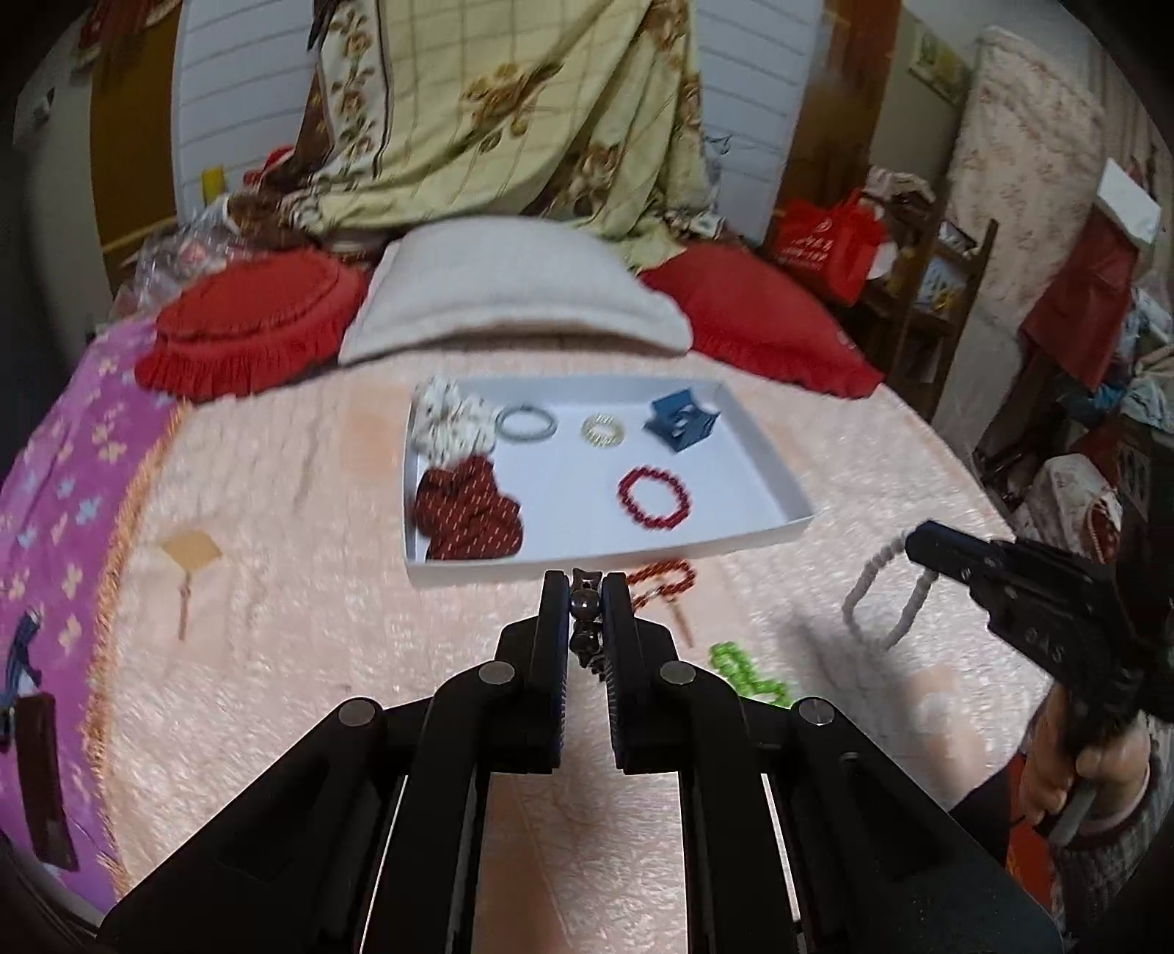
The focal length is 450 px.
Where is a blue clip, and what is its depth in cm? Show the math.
Pixel: (679, 421)
Endpoints: (656, 399), (704, 438)
Size in the image = sqrt((704 - 656)**2 + (438 - 399)**2) = 62 px
Actual size ~ 6.3 cm
Distance from the camera = focal length * actual size / size in the image = 450 * 6.3 / 62 = 45.7 cm
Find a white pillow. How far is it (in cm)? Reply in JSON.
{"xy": [513, 293], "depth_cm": 48.3}
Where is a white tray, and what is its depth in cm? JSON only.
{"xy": [770, 540], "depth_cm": 36.4}
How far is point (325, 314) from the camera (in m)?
0.44
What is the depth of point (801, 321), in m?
0.59
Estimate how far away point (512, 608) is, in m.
0.30
